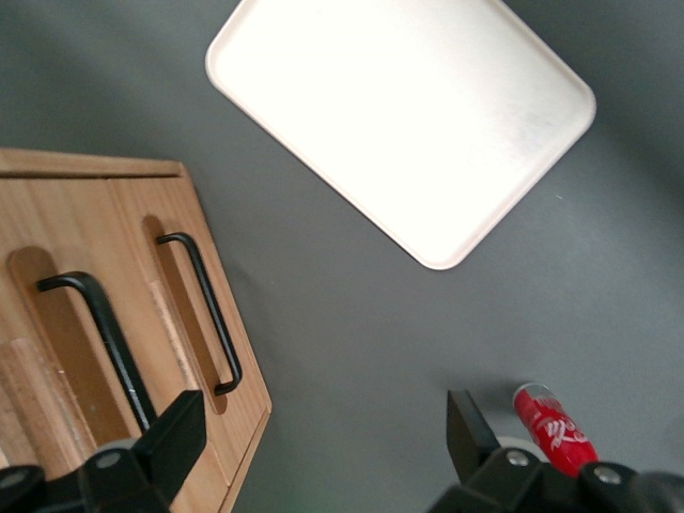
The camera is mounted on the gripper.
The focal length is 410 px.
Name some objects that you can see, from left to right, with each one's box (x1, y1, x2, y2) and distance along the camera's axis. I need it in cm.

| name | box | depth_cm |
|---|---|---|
| wooden cabinet | [0, 150, 270, 512] | 36.8 |
| white rectangular tray | [206, 0, 595, 269] | 47.6 |
| red soda can | [513, 383, 598, 478] | 44.7 |

